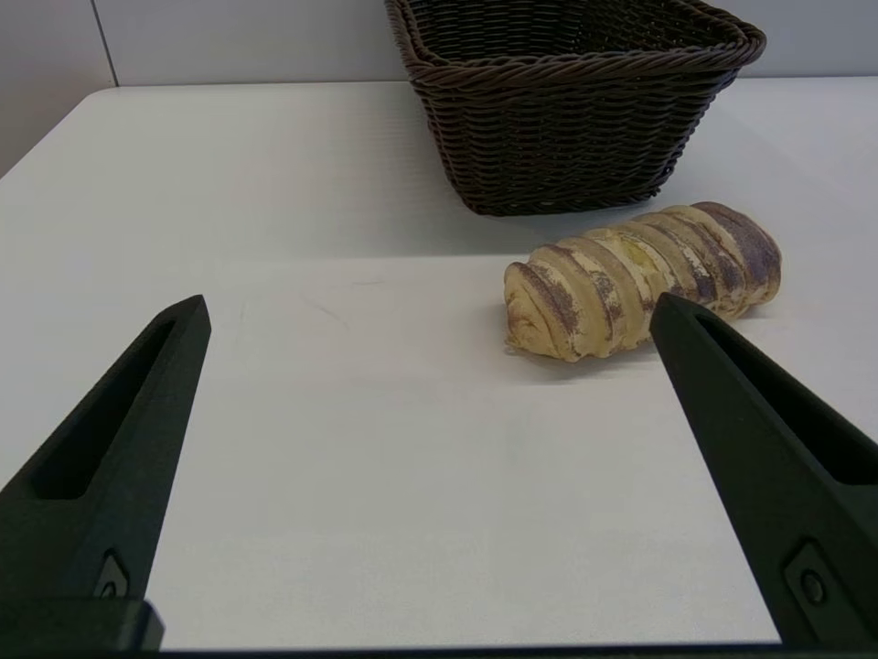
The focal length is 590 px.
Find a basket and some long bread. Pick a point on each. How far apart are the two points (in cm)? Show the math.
Basket: pixel (572, 120), depth ~ 32.8 cm
Long bread: pixel (641, 276), depth ~ 27.6 cm
Gap across the image ~ 9.4 cm
Depth gap = 32.8 - 27.6 = 5.2 cm
Straight-line distance = sqrt(gap across the image**2 + depth gap**2) = sqrt(9.4**2 + 5.2**2) = 10.7 cm
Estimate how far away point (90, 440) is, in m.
0.083
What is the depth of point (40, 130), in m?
0.610
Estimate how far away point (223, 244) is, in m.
0.369
